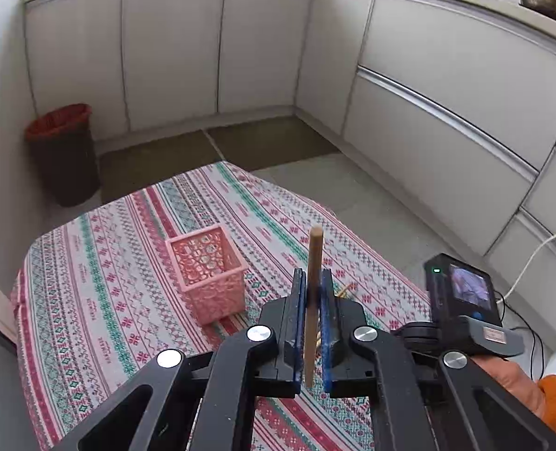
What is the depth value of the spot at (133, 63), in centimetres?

Roughly 86.4 cm.

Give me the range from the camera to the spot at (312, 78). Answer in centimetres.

Roughly 116.2 cm.

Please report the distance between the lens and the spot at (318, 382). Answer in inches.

Roughly 12.3 in.

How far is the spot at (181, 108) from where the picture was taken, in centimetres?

Roughly 110.3 cm.

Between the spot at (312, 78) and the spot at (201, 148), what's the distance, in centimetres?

Roughly 58.2 cm.

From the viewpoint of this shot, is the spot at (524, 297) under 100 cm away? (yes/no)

Yes.

